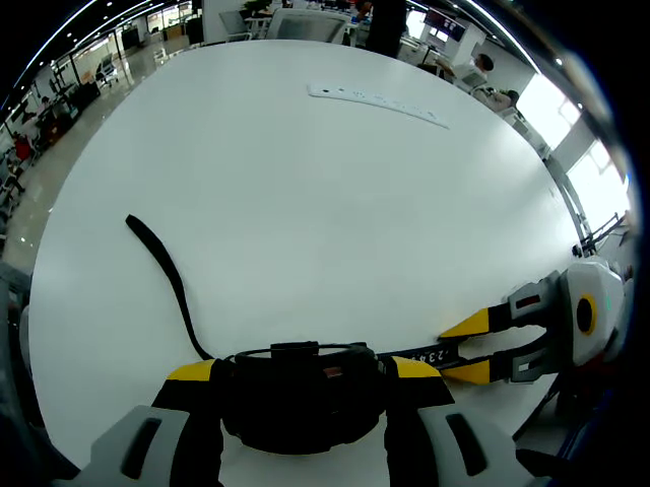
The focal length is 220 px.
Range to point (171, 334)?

roughly 14.0 cm

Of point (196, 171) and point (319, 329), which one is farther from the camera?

point (196, 171)

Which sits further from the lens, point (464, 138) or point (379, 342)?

point (464, 138)

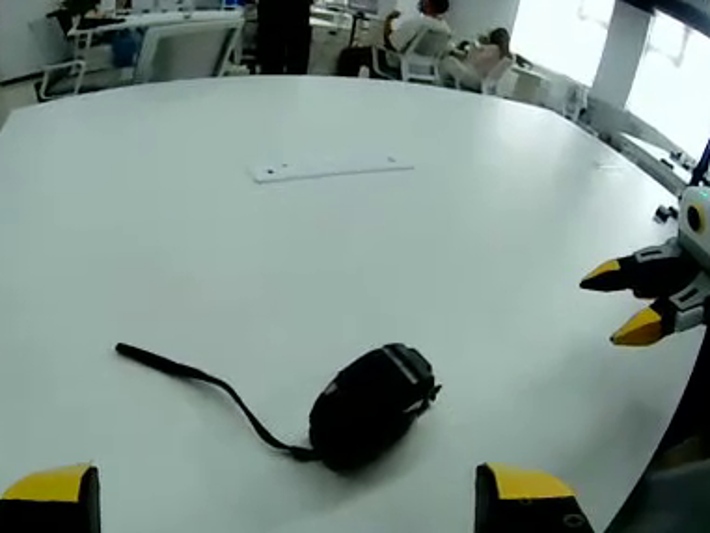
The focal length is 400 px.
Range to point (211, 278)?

roughly 37.0 cm

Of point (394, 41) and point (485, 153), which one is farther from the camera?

point (394, 41)

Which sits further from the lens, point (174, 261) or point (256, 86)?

point (256, 86)

